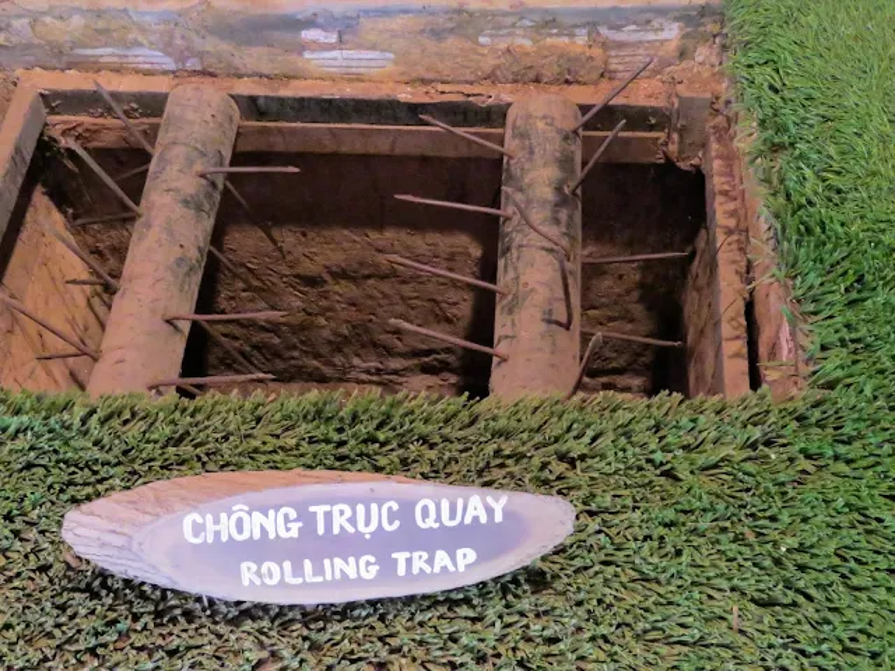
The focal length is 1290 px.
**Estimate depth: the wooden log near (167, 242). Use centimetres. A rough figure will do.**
239 centimetres or so.

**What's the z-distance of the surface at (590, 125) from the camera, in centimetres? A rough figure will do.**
It's 263 centimetres away.

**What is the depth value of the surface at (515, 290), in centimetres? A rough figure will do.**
Around 233 centimetres.

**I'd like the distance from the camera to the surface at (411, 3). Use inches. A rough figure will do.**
That's 101 inches.

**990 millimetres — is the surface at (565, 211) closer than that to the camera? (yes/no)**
no

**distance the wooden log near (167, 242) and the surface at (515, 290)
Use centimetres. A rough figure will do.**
~65 centimetres

